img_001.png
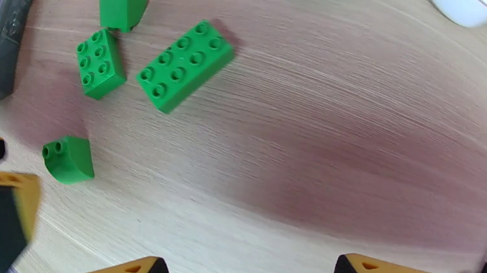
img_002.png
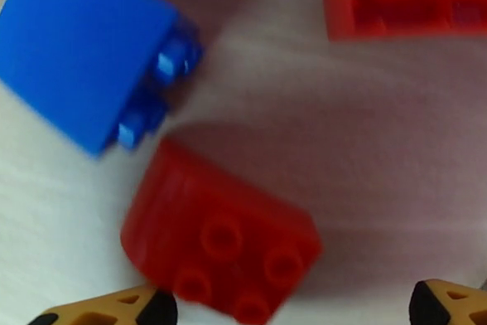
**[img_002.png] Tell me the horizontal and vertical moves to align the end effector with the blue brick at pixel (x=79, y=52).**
4.1cm left and 7.3cm up

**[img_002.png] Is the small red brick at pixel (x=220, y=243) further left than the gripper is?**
Yes

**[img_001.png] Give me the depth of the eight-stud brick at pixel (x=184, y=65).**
16.9cm

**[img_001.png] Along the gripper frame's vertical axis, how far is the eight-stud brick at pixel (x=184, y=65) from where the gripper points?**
4.9cm up

